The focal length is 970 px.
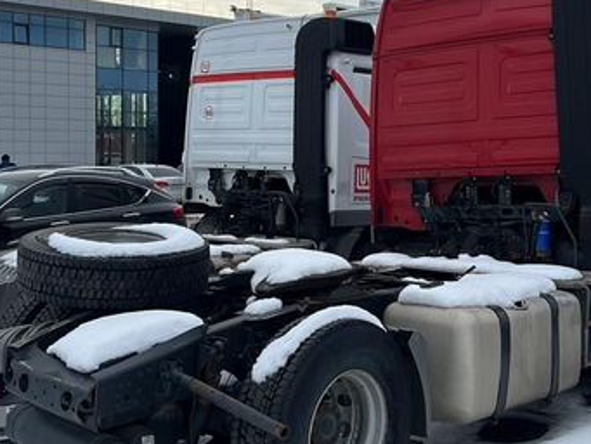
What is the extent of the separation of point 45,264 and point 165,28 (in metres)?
50.7

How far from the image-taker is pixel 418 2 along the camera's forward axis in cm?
744

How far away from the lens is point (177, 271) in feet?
15.3

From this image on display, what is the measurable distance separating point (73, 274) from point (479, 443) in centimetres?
289

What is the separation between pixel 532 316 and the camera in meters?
5.45

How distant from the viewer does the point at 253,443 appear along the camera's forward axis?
409 cm

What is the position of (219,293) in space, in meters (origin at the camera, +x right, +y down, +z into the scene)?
(-0.40, 0.38, 5.15)

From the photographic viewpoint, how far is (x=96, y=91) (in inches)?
2026

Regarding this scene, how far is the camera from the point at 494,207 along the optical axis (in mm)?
6858

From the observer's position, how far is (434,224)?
7.21 m

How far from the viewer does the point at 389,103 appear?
24.9ft

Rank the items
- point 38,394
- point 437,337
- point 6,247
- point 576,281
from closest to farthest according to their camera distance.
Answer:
point 38,394
point 437,337
point 576,281
point 6,247

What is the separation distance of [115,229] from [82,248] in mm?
600

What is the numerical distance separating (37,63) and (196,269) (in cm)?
4692

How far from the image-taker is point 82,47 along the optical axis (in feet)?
166

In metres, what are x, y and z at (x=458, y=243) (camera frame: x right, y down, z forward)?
(1.20, 0.16, 7.13)

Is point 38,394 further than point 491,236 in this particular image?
No

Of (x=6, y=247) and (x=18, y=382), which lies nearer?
(x=18, y=382)

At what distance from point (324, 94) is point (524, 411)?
3.29 metres

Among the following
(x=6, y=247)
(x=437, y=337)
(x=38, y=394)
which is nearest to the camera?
(x=38, y=394)

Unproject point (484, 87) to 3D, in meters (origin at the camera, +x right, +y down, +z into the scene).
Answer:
(1.38, -0.98, 7.00)

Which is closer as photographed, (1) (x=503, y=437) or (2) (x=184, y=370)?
(2) (x=184, y=370)

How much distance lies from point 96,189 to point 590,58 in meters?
6.24
